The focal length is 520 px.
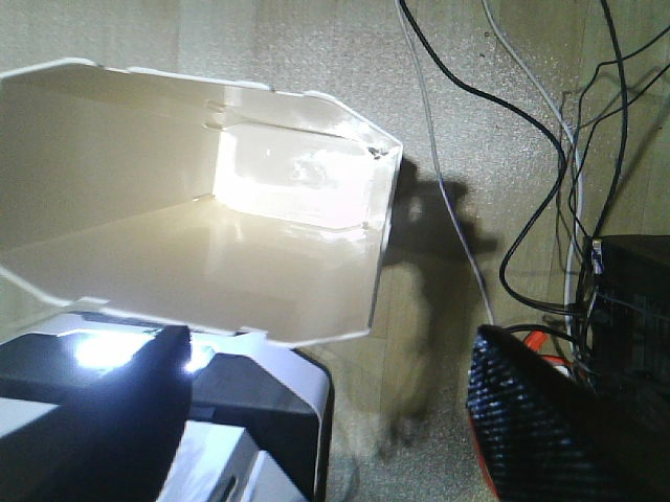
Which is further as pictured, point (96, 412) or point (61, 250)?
point (61, 250)

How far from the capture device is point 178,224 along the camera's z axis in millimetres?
621

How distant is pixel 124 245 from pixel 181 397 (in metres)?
0.441

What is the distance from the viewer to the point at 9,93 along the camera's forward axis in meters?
0.376

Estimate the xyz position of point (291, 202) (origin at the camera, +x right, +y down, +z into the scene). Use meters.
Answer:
(-0.071, -0.050, 0.806)

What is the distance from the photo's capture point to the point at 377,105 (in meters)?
0.794

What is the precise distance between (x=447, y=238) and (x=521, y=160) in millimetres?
162

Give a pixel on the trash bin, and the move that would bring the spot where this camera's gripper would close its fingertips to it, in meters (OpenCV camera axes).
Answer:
(210, 210), offset (-0.182, -0.065, 0.627)

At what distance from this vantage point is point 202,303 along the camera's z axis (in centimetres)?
42.1

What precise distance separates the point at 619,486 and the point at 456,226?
2.508 feet

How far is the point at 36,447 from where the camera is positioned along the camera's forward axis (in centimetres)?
7.0

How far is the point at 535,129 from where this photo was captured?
2.589ft

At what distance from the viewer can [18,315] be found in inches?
34.81

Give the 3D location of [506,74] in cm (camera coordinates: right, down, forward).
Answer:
(25.2, -23.9, 78.2)

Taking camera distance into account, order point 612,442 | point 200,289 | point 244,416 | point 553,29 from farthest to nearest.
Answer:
point 553,29
point 244,416
point 200,289
point 612,442

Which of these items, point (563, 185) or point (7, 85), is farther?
point (563, 185)

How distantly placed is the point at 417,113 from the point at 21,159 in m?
0.545

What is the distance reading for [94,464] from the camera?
0.224 feet
